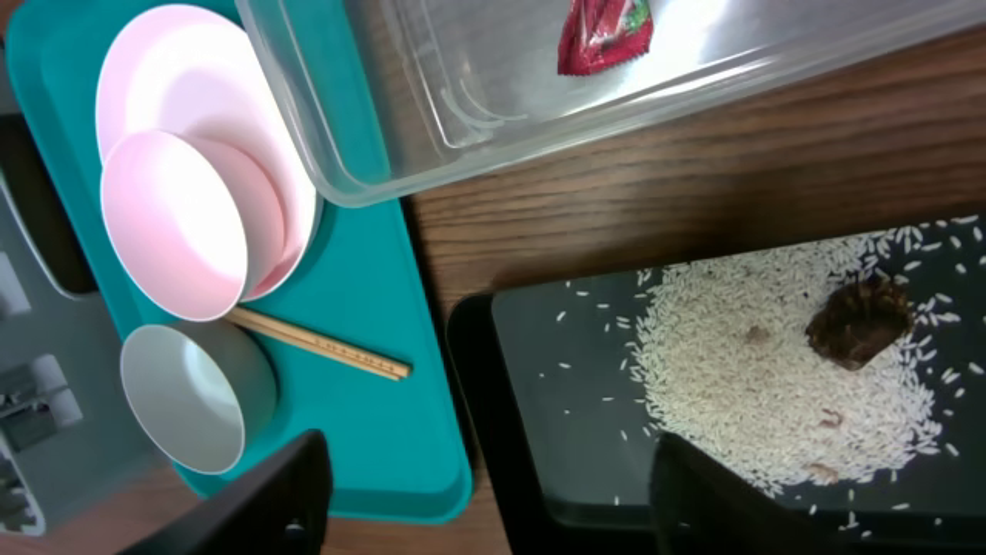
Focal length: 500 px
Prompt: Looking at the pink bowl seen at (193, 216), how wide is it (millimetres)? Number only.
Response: 120

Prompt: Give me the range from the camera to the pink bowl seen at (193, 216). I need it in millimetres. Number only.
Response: 354

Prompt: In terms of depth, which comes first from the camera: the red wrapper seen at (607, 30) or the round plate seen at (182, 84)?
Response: red wrapper

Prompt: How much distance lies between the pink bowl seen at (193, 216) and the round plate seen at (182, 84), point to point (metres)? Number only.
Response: 0.089

